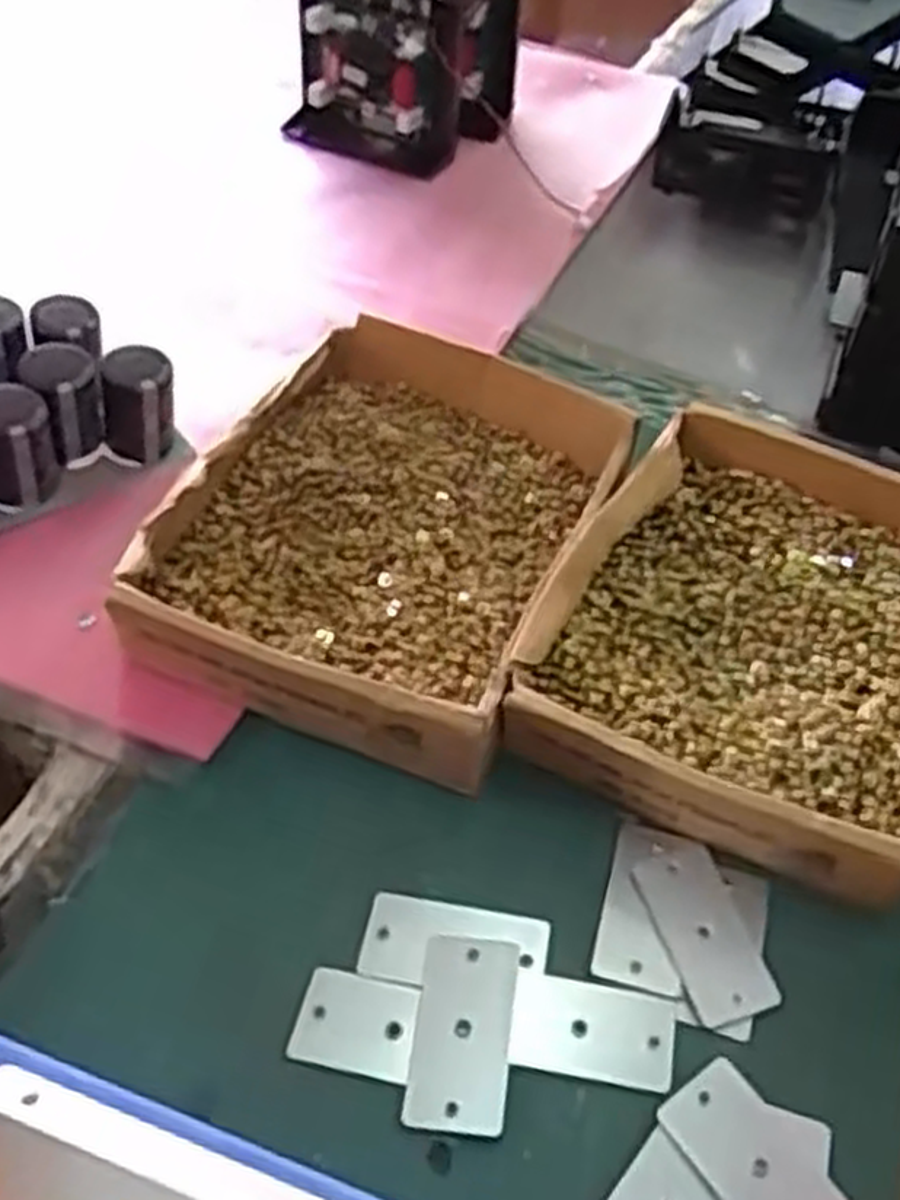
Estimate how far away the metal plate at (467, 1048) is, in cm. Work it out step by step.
Opposite edges: (475, 939), (449, 1134)
Actual size ≈ 7.1 cm
Apparent size = √((475 - 449)² + (1134 - 939)²) = 197 px
Focal length ≈ 1120 px
Depth = focal length · actual size / apparent size = 1120 · 7.1 / 197 = 40.4 cm
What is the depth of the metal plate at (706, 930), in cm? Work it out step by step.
Opposite edges: (667, 854), (745, 1019)
Actual size ≈ 7.1 cm
Apparent size = √((745 - 667)² + (1019 - 854)²) = 183 px
Depth = focal length · actual size / apparent size = 1120 · 7.1 / 183 = 43.5 cm
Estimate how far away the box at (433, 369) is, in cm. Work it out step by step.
Opposite edges: (448, 339), (275, 720)
Actual size ≈ 20.0 cm
Apparent size = √((448 - 275)² + (720 - 339)²) = 418 px
Depth = focal length · actual size / apparent size = 1120 · 20.0 / 418 = 53.6 cm
